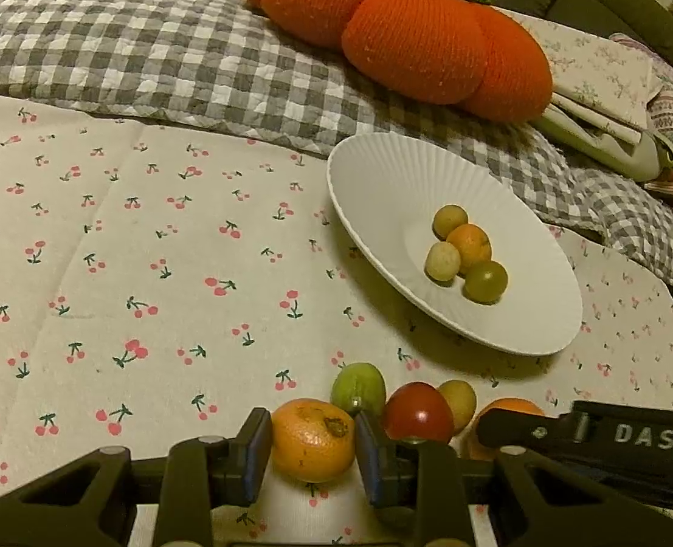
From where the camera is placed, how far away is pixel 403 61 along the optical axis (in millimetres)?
349

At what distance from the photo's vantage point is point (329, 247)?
302 mm

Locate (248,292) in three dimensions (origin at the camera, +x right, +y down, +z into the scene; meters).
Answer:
(-0.050, 0.010, 0.255)

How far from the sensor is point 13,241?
21.7cm

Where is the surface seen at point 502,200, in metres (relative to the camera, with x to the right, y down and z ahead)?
(0.146, -0.066, 0.379)

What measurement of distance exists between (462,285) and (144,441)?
236 mm

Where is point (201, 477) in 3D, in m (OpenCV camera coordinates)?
(-0.027, 0.041, 0.082)

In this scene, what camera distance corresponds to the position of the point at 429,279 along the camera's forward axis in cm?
30.8

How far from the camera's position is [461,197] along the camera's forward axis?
378 mm

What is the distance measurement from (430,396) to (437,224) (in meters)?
0.170

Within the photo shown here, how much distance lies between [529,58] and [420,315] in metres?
0.304

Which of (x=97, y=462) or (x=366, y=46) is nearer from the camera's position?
(x=97, y=462)

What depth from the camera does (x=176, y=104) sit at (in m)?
0.331

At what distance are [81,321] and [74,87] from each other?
0.225 meters

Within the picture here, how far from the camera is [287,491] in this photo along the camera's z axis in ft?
0.598

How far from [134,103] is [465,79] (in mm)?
282

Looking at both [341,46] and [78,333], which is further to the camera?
[341,46]

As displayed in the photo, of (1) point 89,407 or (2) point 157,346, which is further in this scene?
(2) point 157,346

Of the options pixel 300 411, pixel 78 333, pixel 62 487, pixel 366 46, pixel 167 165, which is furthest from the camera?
pixel 366 46

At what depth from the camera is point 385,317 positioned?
27.4cm

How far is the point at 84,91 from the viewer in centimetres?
31.0

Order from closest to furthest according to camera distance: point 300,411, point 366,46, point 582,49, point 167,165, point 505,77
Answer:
1. point 300,411
2. point 167,165
3. point 366,46
4. point 505,77
5. point 582,49

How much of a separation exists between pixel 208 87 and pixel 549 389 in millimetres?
347
